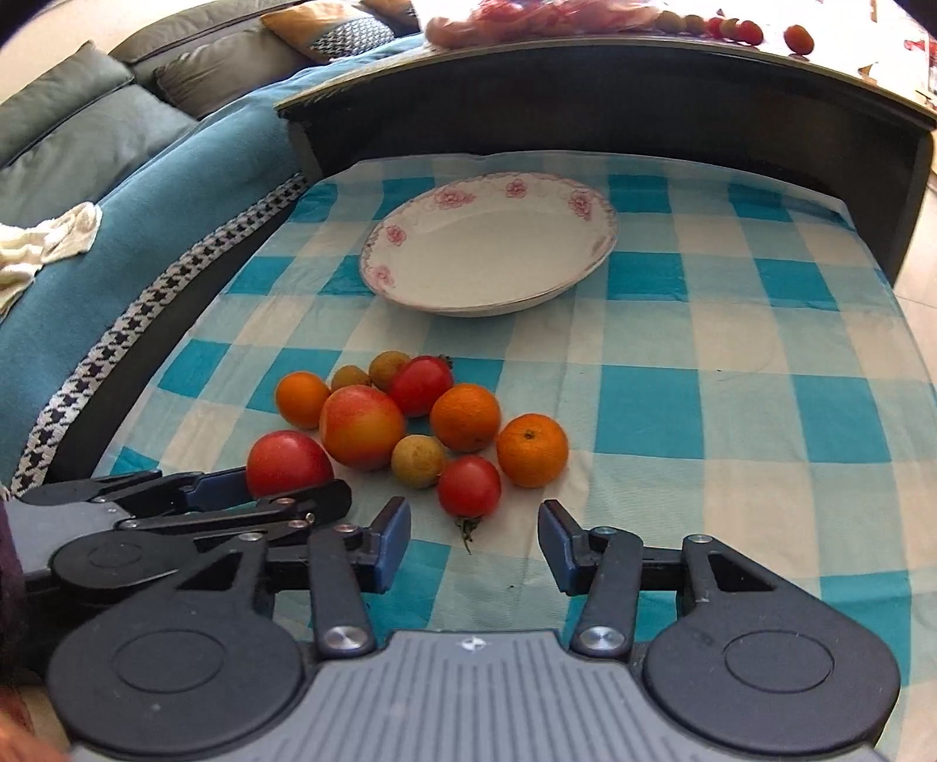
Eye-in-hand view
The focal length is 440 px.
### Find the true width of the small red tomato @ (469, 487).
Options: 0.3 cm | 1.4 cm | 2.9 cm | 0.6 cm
2.9 cm

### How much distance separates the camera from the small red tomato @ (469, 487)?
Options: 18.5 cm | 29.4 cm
18.5 cm

